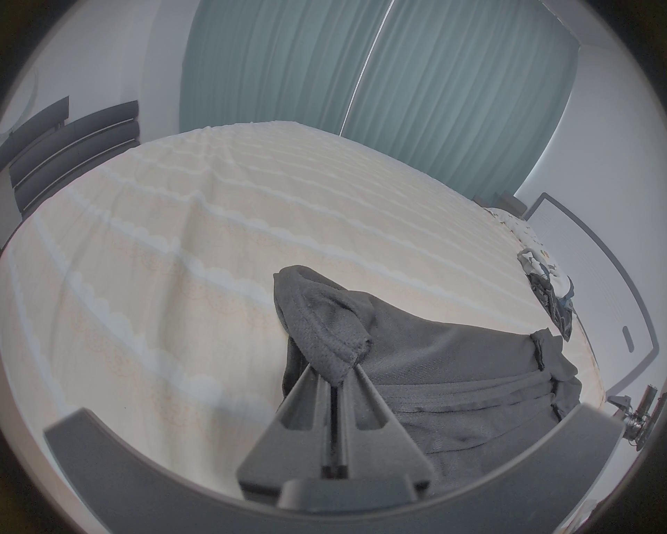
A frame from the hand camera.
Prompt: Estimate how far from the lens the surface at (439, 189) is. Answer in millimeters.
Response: Approx. 760 mm

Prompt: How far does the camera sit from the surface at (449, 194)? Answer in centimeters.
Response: Approx. 78.0 cm

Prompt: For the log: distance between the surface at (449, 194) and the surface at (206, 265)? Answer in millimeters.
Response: Approx. 1022 mm

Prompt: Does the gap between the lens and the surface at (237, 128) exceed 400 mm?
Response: Yes

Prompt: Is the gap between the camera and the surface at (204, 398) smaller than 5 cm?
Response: No

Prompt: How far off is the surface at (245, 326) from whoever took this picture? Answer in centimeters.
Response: Approx. 11.3 cm

